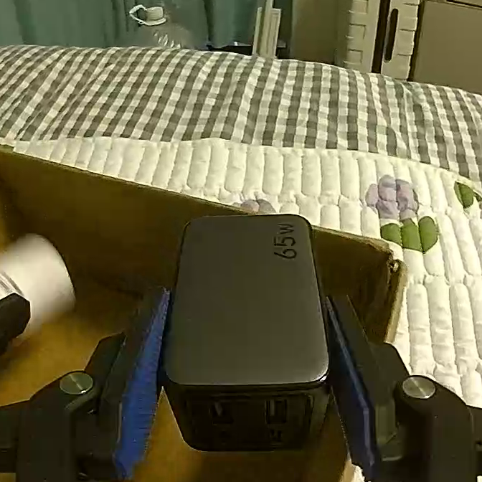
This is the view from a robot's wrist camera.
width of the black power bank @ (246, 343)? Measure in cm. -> It measures about 3.8 centimeters.
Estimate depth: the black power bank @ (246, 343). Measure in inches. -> Maybe 3.9 inches.
